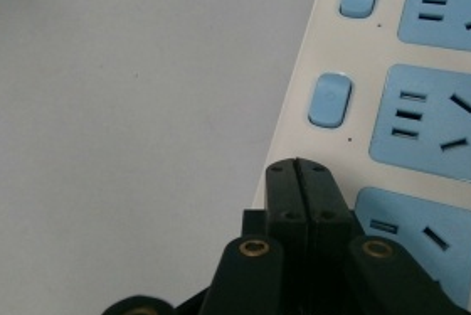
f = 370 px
Okay, and how long is the small blue switch? Roughly is fine. Answer in a sentence.
Answer: From one end to the other, the small blue switch is roughly 2 cm.
